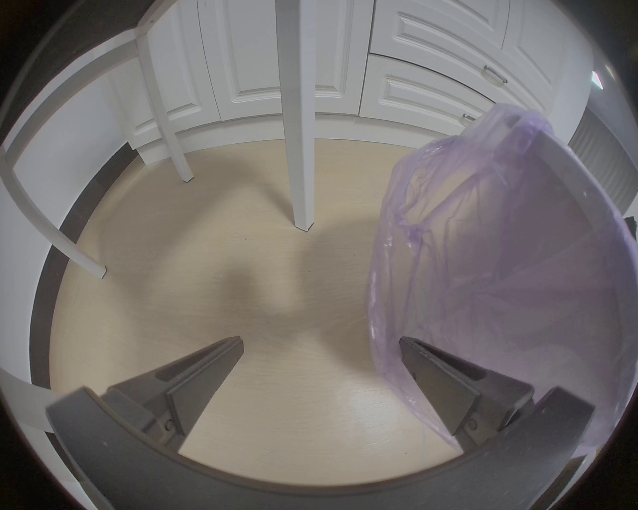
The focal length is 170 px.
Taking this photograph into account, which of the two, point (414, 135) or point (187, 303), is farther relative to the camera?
point (414, 135)

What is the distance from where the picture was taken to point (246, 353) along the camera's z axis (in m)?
0.196

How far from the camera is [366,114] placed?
400 mm

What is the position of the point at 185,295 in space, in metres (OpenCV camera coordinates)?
(-0.211, 0.063, 0.228)

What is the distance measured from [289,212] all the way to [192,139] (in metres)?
0.480

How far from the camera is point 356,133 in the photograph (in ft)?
1.517

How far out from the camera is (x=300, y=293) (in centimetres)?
24.1

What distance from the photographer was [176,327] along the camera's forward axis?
202 mm

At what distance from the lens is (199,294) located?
0.231 m

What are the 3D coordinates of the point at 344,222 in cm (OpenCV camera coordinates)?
(4.7, -6.2, 30.9)

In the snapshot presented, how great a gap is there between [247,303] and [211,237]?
0.489ft

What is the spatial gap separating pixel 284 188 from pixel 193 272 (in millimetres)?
244

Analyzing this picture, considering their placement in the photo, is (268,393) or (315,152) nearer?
(268,393)

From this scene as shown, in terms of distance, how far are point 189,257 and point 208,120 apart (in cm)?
43.2

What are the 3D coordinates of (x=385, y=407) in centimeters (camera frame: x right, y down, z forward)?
(8.5, 19.2, 16.5)

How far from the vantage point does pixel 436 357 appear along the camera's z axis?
0.201 feet

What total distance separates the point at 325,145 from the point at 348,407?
1.952 ft

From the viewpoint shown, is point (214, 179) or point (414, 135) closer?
point (214, 179)

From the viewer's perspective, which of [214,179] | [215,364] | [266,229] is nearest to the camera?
[215,364]

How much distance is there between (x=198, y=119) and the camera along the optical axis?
36.0cm

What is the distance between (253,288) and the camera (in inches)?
9.48

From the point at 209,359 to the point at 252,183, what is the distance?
38.0 centimetres

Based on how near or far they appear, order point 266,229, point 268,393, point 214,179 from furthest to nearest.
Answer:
point 214,179, point 266,229, point 268,393
